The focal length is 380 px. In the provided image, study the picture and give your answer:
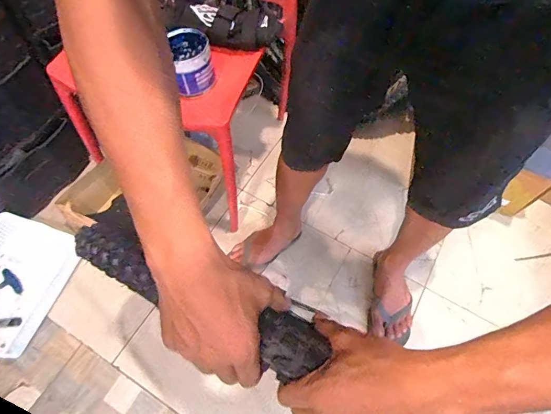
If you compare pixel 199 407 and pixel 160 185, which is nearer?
pixel 160 185

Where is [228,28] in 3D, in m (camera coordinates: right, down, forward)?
(-0.103, -0.389, 0.816)

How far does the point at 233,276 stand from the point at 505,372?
0.664 ft

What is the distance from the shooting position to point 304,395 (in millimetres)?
319

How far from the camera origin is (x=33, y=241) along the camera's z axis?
1.026m

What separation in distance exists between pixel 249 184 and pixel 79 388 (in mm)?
713

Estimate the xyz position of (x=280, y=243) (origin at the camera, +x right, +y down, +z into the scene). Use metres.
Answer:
(0.014, 0.103, 1.051)

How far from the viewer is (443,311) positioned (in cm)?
104.3

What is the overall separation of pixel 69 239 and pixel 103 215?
141mm

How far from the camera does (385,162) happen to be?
1.245 metres

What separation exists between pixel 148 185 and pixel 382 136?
1.126 metres

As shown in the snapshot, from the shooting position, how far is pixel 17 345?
895mm

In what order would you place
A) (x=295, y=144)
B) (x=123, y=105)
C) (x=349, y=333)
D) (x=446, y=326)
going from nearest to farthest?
(x=123, y=105) → (x=349, y=333) → (x=295, y=144) → (x=446, y=326)

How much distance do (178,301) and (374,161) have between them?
3.460 ft

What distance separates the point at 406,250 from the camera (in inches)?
34.31

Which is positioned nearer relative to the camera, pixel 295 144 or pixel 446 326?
pixel 295 144

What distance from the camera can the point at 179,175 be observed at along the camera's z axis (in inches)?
11.59

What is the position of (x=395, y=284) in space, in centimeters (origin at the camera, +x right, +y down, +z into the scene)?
(31.2, 20.0, 98.9)

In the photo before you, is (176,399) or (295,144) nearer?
(295,144)

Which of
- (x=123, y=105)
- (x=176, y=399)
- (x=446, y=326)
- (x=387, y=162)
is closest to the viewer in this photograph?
(x=123, y=105)

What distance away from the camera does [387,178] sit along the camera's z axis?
3.985 feet

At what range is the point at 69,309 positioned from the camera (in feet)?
3.246

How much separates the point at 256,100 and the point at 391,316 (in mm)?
819
